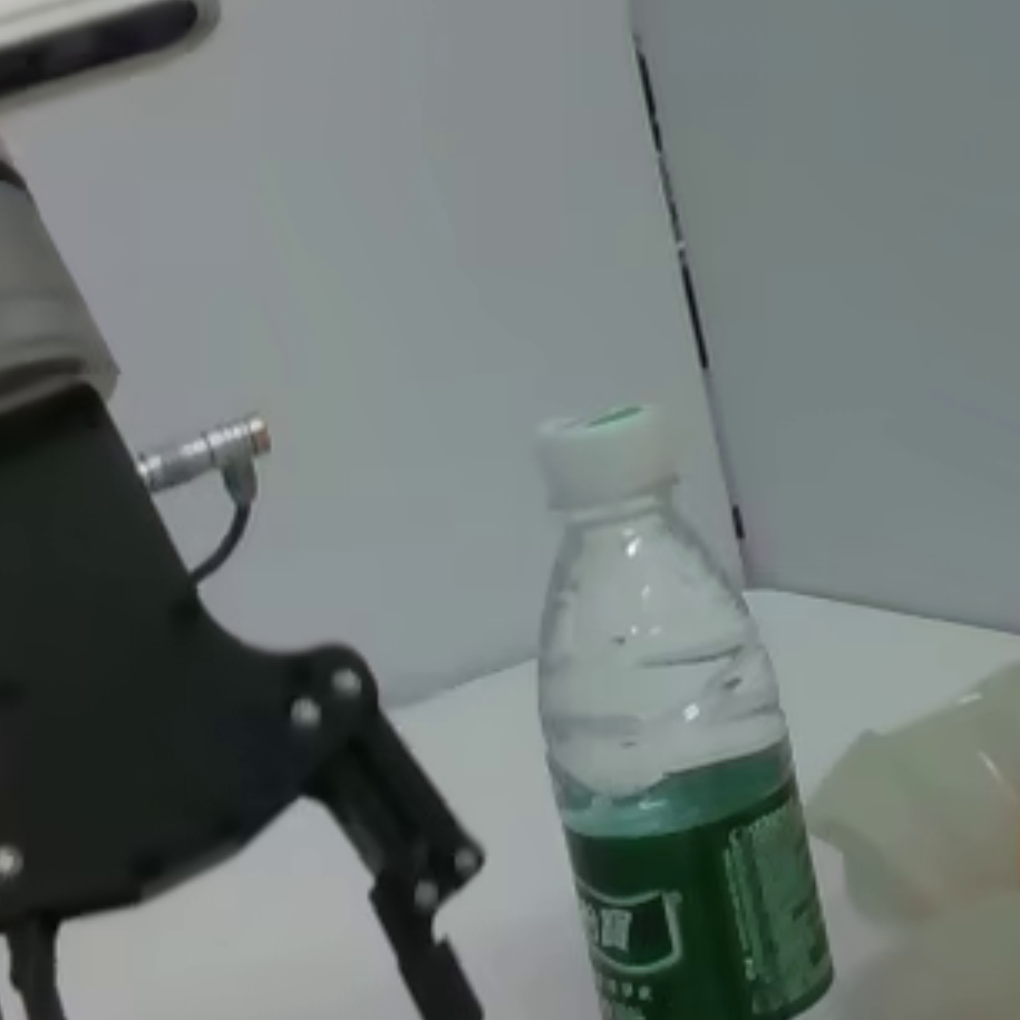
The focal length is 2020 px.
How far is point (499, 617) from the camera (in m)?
1.001
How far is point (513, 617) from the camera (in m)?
1.004
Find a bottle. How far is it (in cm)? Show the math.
Location: (677, 774)
Edge pixels: (555, 796), (792, 751)
Size in pixels = sqrt((792 - 555)^2 + (796 - 751)^2) = 241 px
Actual size: about 5.9 cm
Depth = focal length * actual size / size in pixels = 2020 * 5.9 / 241 = 49.5 cm
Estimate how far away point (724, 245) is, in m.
1.005
